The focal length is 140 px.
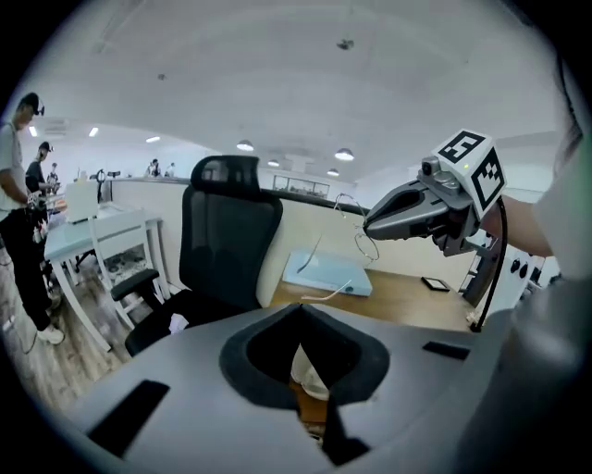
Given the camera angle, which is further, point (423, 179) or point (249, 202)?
point (249, 202)

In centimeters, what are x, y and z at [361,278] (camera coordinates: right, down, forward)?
(25.0, 16.9, 50.9)

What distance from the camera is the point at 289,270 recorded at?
1.631ft

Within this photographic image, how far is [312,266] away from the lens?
0.551 m

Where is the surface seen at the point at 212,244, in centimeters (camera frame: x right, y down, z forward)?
(-39.2, 4.5, 58.5)

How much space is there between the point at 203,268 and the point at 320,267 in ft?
1.833

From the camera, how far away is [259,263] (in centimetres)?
57.1

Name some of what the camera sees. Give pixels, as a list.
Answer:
- glasses (368, 242)

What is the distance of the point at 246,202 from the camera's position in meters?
0.565

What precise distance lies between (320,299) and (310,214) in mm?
382

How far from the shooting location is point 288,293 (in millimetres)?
429

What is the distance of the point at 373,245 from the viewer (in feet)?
2.134

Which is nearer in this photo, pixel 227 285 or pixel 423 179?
pixel 423 179

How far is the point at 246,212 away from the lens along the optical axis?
56.7 centimetres

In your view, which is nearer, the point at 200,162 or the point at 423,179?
the point at 423,179

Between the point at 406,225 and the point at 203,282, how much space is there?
2.726 feet

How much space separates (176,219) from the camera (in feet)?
2.517

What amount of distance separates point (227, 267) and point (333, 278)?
0.466 meters
